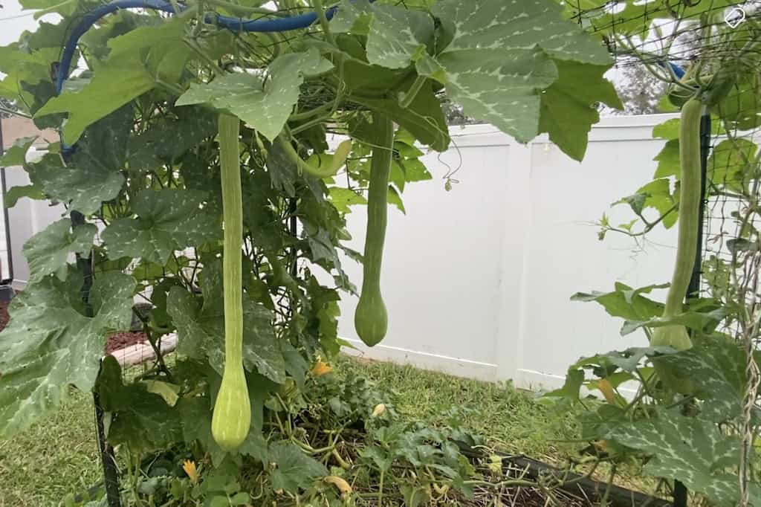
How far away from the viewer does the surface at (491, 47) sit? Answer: Approximately 1.14 m.
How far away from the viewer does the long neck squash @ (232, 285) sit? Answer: Approximately 1.37 m.
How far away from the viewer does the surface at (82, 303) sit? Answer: Approximately 1.61 m.
